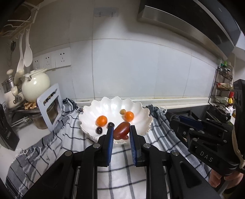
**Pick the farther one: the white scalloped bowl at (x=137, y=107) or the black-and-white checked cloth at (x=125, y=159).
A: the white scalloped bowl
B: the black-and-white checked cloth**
A: the white scalloped bowl

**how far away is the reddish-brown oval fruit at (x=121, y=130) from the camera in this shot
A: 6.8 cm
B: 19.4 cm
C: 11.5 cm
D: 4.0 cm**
C: 11.5 cm

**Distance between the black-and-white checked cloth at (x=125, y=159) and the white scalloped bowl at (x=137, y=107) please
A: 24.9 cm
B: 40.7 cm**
A: 24.9 cm

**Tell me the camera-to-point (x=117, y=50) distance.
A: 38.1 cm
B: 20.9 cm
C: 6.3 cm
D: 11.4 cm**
A: 38.1 cm

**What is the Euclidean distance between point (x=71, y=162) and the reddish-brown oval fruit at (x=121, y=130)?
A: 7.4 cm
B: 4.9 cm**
A: 7.4 cm

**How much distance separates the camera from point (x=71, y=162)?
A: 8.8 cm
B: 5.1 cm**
B: 5.1 cm

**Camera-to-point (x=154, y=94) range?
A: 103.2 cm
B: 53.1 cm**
B: 53.1 cm

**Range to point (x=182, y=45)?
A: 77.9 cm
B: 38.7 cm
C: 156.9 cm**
B: 38.7 cm

